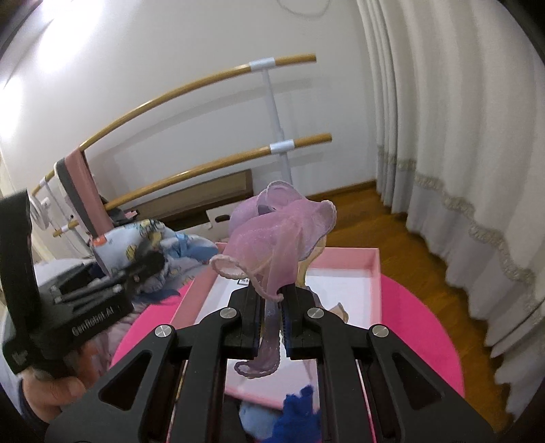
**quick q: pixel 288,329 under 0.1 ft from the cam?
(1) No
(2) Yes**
(1) No

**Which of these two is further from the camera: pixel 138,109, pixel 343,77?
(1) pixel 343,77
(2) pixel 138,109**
(1) pixel 343,77

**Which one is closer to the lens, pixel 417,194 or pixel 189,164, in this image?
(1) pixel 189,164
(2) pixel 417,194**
(2) pixel 417,194

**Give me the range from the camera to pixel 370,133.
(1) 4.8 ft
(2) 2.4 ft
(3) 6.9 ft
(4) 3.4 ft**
(1) 4.8 ft

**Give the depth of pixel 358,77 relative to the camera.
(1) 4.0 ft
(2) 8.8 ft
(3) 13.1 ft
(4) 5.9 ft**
(1) 4.0 ft

